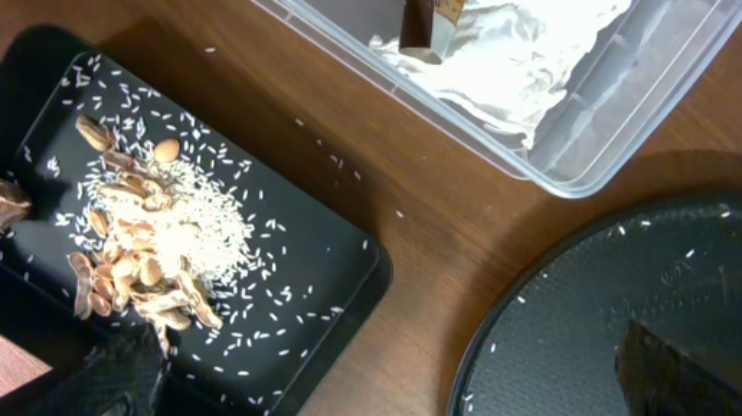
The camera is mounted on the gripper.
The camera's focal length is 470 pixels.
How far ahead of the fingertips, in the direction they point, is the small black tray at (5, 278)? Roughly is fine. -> Around 19 cm.
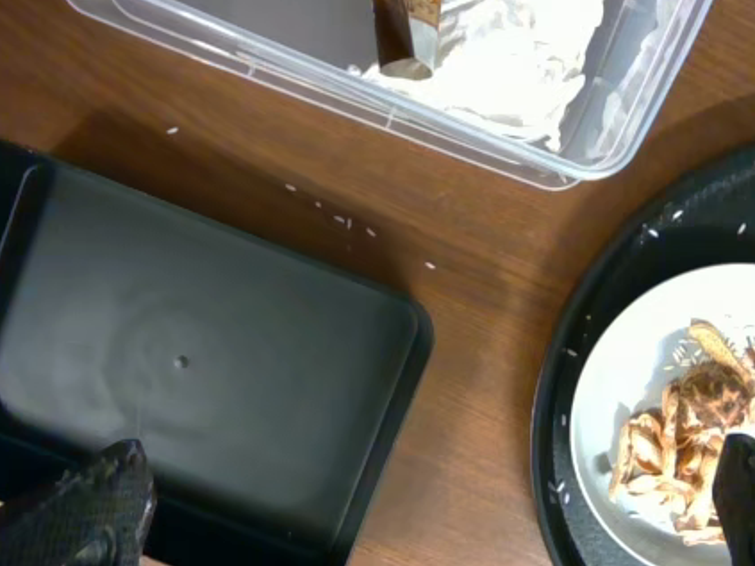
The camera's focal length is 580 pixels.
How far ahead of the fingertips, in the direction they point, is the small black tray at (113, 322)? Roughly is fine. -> Around 22 cm.
